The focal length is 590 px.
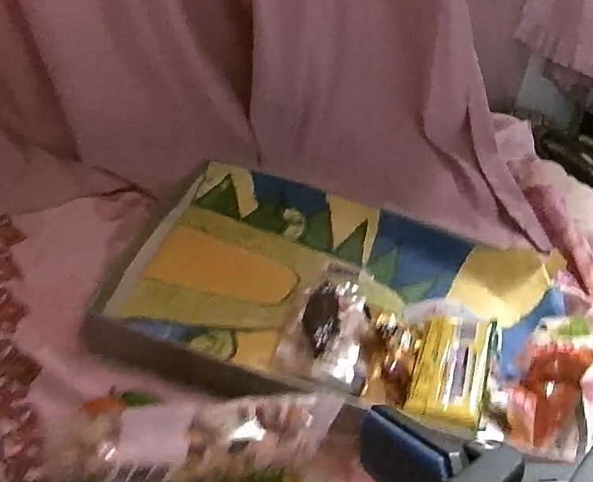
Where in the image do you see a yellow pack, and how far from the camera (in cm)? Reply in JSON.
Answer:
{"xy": [453, 372], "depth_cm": 38.2}

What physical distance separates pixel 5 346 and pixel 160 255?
16.5cm

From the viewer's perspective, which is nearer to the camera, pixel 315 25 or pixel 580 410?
pixel 580 410

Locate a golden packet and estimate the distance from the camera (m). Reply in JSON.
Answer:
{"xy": [387, 353], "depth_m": 0.394}

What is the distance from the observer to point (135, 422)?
10.56 inches

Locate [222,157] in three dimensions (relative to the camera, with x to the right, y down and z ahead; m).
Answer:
(-0.083, -0.094, 0.651)

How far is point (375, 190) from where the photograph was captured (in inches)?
27.18

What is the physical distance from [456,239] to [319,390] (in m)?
0.273

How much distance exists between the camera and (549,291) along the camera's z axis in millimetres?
510

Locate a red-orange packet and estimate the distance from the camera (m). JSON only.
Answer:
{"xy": [555, 376], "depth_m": 0.402}

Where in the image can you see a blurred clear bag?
(211, 439)

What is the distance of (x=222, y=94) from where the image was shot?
0.625 metres

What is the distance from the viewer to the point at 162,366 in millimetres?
351

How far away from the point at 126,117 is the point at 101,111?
29 millimetres

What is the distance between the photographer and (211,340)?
0.401m

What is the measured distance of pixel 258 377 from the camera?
342 mm

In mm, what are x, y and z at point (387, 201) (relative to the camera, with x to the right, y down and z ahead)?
(108, -46, 682)

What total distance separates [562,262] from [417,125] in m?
0.268

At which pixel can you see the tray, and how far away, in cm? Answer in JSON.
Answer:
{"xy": [164, 274], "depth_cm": 44.7}

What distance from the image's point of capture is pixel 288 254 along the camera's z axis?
1.681ft

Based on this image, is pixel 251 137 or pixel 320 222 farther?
pixel 251 137

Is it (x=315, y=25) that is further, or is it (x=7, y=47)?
(x=315, y=25)
